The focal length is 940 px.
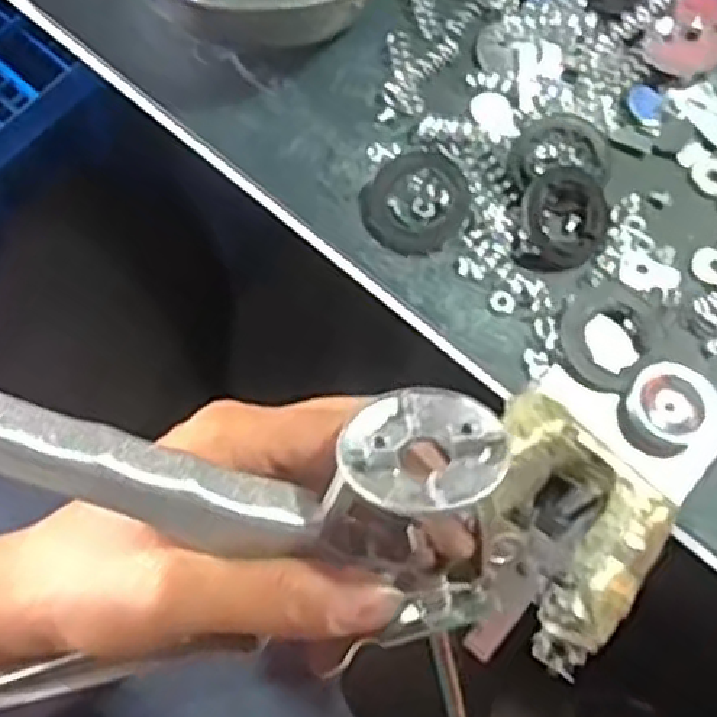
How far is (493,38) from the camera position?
0.50 m

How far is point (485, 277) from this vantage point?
452 mm

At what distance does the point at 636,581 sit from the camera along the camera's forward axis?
38.7cm

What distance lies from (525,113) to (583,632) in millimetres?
250

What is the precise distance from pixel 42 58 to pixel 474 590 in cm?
56.9

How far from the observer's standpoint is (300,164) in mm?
465

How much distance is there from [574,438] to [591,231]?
0.374ft

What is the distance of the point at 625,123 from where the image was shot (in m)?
0.49

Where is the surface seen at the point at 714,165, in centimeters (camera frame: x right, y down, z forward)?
(17.6, -9.9, 48.7)

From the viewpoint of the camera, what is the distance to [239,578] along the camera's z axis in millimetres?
248

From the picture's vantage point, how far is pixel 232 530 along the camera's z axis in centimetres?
25.4

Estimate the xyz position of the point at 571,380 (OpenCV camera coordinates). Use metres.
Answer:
(0.093, 0.007, 0.437)

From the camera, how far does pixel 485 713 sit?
92.5 cm

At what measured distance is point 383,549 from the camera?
0.28 m

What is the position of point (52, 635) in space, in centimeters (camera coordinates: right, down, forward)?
(-8.9, 7.9, 27.2)

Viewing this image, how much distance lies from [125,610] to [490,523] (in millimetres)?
105
